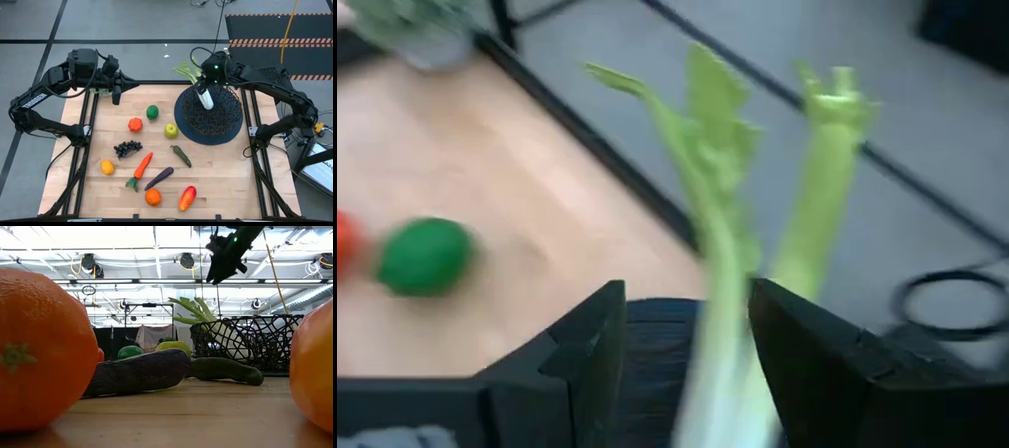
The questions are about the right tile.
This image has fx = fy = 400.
Question: What depth does the camera see the white-green leek at pixel (724, 253) at, in m? Tell me briefly.
Answer: Looks like 0.208 m.

Question: Sideways distance, fingertips to the white-green leek at pixel (724, 253), in m? Reply in plain English.
Answer: For the white-green leek at pixel (724, 253): 0.029 m to the right.

